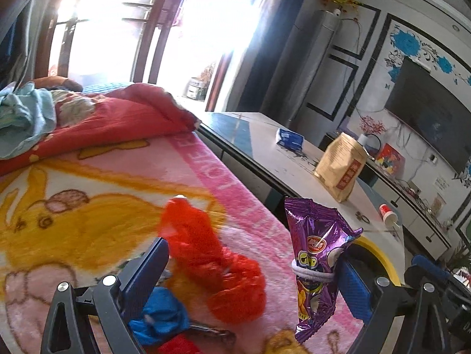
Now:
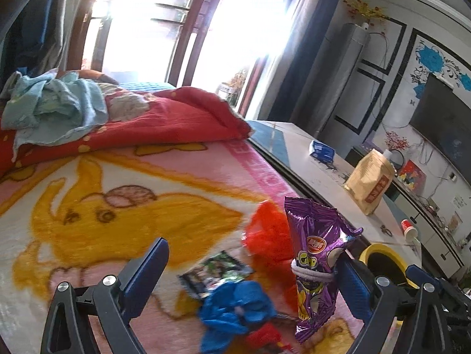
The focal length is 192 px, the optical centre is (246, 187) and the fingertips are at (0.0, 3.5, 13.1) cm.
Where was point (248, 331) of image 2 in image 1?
[161, 343]
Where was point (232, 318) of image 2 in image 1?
[141, 327]
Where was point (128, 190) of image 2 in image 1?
[66, 195]
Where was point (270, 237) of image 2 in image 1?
[184, 237]
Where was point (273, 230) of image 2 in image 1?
[186, 229]
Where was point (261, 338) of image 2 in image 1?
[171, 352]
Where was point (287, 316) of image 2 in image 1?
[208, 329]
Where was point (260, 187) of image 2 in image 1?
[200, 180]
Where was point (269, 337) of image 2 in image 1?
[181, 351]
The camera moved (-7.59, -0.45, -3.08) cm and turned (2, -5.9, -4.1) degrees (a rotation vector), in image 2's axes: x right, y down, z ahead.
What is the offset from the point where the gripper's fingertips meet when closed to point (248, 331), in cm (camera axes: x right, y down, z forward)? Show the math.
Match in image 1: (161, 343)
Lens distortion: too large to triangulate
Estimated depth ≈ 14.4 cm
Right of the camera ≈ 0.2 cm
Down from the camera ≈ 13.6 cm
Offset = (right, down, depth) − fingertips = (0.2, 13.6, 14.4) − (0.0, 3.5, 13.1) = (0.2, 10.1, 1.3) cm
Is that point where the fingertips would close? no
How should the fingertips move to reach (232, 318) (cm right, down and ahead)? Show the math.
Match in image 1: (141, 327)
Lens distortion: too large to triangulate
Estimated depth ≈ 15.0 cm
Right of the camera ≈ -1.3 cm
Down from the camera ≈ 12.3 cm
Offset = (right, down, depth) − fingertips = (-1.3, 12.3, 15.0) − (0.0, 3.5, 13.1) = (-1.3, 8.8, 1.9) cm
Is that point where the fingertips would close? no
